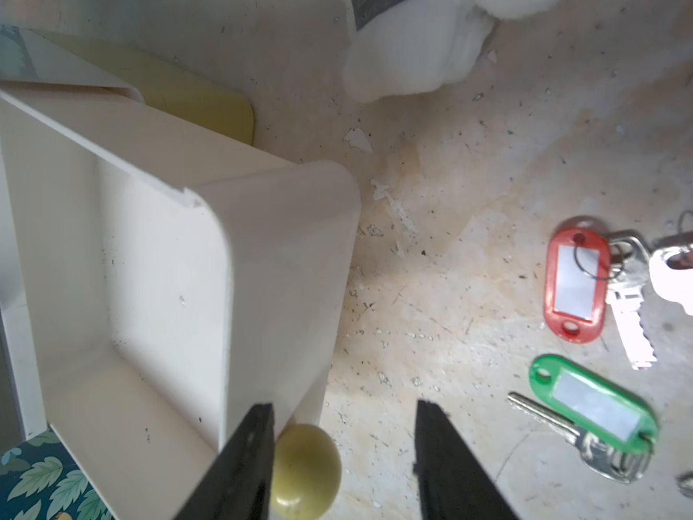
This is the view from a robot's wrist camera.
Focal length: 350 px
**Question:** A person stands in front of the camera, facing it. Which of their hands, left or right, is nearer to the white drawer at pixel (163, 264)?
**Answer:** right

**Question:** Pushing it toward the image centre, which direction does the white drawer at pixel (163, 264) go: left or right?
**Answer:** right

